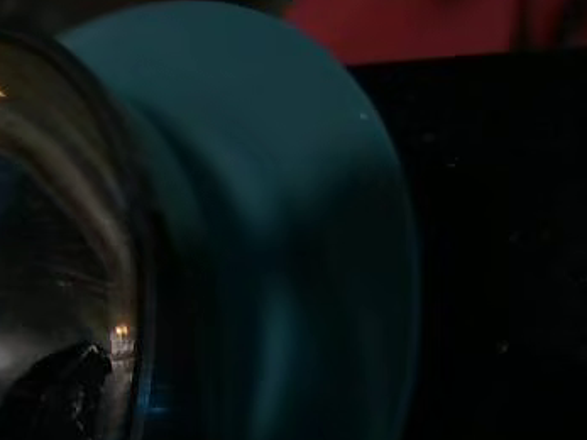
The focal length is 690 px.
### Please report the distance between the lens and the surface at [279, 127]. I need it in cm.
Close to 17.5 centimetres.

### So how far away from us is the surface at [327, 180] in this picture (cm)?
It's 16.1 centimetres away.

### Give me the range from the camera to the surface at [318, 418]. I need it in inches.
5.5 inches from the camera.

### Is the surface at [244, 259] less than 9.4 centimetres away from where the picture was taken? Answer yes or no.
No

